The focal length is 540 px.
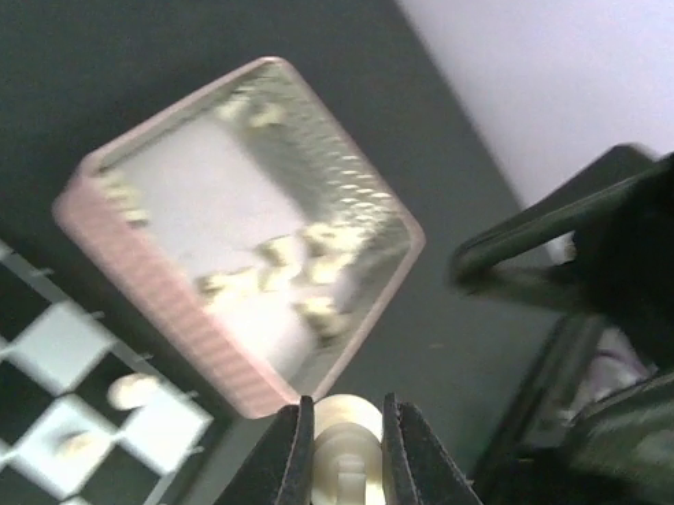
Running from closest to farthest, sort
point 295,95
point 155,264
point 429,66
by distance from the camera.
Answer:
1. point 155,264
2. point 295,95
3. point 429,66

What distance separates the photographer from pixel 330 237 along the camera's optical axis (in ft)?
1.276

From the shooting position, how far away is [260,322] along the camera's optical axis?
1.114 feet

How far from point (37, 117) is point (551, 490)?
0.423m

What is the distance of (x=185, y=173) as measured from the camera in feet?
1.120

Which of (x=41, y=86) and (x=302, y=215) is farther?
(x=302, y=215)

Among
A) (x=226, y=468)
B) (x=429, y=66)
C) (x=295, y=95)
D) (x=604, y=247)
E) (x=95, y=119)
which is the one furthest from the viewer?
(x=429, y=66)

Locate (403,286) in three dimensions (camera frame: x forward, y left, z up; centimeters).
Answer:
(43.9, -5.4, -2.8)

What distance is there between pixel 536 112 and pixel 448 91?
11.1 cm

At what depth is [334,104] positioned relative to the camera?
0.462 meters

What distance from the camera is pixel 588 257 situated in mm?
191

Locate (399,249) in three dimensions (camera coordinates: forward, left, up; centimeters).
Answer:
(40.2, -4.7, 0.2)

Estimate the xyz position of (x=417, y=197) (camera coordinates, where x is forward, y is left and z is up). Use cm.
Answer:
(49.1, -7.3, 5.0)

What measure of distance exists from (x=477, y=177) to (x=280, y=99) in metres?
0.266

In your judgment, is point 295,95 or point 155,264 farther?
point 295,95

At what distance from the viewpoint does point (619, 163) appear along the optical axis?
177 millimetres

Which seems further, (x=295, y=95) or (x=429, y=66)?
(x=429, y=66)

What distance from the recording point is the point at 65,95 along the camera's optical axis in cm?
31.1

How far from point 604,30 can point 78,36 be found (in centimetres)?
49.1

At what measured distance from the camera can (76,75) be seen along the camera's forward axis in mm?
320

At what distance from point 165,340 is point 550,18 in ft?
1.682

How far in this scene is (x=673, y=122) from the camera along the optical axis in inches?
21.31

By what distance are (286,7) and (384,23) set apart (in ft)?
0.427
